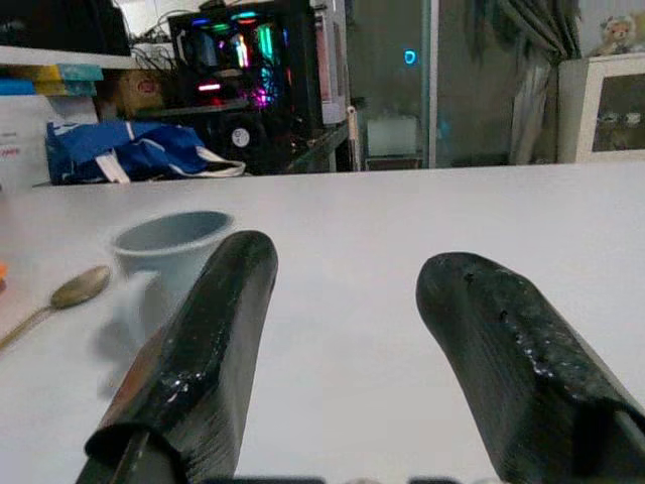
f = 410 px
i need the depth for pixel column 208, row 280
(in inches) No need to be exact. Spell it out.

Three inches

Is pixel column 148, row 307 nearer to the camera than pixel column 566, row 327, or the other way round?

Pixel column 566, row 327

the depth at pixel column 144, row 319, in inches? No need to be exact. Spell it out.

Nine inches

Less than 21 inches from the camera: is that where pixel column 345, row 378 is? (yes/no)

Yes

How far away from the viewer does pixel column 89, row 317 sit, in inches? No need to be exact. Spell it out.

Thirteen inches

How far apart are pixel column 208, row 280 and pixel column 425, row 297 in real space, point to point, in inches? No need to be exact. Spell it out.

Two inches

